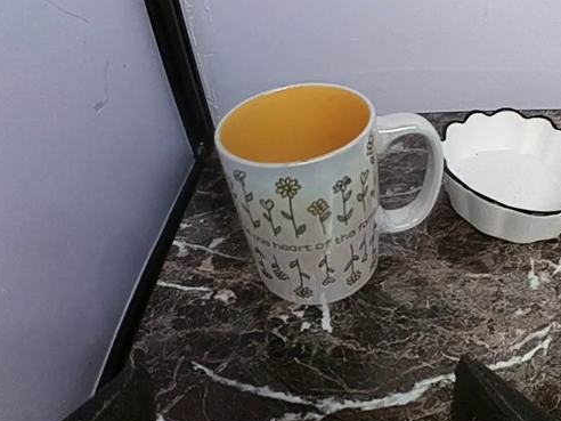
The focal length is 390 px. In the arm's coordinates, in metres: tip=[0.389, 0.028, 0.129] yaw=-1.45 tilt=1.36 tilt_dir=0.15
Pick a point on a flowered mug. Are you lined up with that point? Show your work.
Flowered mug: at (300, 146)
Spot straight below the gripper: below the picture
Error right in the picture ≈ -0.004 m
Error up in the picture ≈ 0.173 m
Picture right, in the arm's axes = (cos(yaw), sin(yaw)) = (cos(-1.45), sin(-1.45)) = (0.121, -0.993)
Picture up, in the arm's axes = (-sin(yaw), cos(yaw)) = (0.993, 0.121)
Move = error right × picture right + error up × picture up = -0.004 × (0.121, -0.993) + 0.173 × (0.993, 0.121) = (0.171, 0.025) m
Goal = tip + move = (0.389, 0.028) + (0.171, 0.025) = (0.560, 0.053) m
Distance to move = √(0.171² + 0.025²) = 0.173 m
Lined up (within 0.02 m)? 0.173 ≥ 0.02, so no
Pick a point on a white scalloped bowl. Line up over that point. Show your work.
White scalloped bowl: at (521, 176)
Spot straight below the gripper: below the picture
Error right in the picture ≈ 0.181 m
Error up in the picture ≈ 0.206 m
Picture right, in the arm's axes = (cos(yaw), sin(yaw)) = (cos(-1.45), sin(-1.45)) = (0.121, -0.993)
Picture up, in the arm's axes = (-sin(yaw), cos(yaw)) = (0.993, 0.121)
Move = error right × picture right + error up × picture up = 0.181 × (0.121, -0.993) + 0.206 × (0.993, 0.121) = (0.226, -0.155) m
Goal = tip + move = (0.389, 0.028) + (0.226, -0.155) = (0.615, -0.127) m
Distance to move = √(0.226² + (-0.155)²) = 0.274 m
Already lined up (within 0.02 m)? 0.274 ≥ 0.02, so no
